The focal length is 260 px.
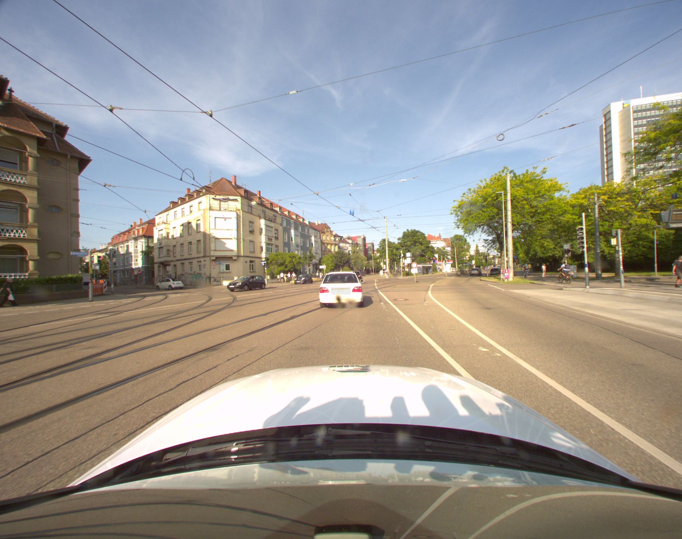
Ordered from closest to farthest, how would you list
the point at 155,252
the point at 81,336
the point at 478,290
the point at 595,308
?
1. the point at 81,336
2. the point at 595,308
3. the point at 478,290
4. the point at 155,252

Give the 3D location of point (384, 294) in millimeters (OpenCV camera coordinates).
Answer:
(2336, 1569, 15352)

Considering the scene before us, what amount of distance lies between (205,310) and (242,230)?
112 ft

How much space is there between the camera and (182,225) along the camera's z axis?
44762 millimetres

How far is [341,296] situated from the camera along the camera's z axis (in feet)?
30.4

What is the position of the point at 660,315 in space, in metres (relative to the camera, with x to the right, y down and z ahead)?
(8.78, 1.30, 7.12)

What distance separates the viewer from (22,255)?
66.4 feet

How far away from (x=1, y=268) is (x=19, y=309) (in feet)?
33.9

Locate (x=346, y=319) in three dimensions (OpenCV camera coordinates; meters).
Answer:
(0.01, 1.56, 7.76)

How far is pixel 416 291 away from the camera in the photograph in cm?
1693

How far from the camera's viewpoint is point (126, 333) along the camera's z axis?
22.0ft

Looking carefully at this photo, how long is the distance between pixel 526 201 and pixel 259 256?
40296mm

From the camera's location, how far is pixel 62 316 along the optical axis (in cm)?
1047

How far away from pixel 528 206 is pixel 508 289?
16.8 m

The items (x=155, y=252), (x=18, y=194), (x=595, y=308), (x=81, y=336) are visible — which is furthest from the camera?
(x=155, y=252)

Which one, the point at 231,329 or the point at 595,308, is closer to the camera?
the point at 231,329

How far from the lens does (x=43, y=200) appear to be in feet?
69.6

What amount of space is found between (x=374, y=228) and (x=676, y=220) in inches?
649

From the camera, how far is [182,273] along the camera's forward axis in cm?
4524

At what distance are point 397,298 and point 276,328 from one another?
7862mm

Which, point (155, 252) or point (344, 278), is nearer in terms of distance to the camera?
point (344, 278)

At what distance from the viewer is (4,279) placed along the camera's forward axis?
53.4ft

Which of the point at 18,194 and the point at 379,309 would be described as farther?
the point at 18,194
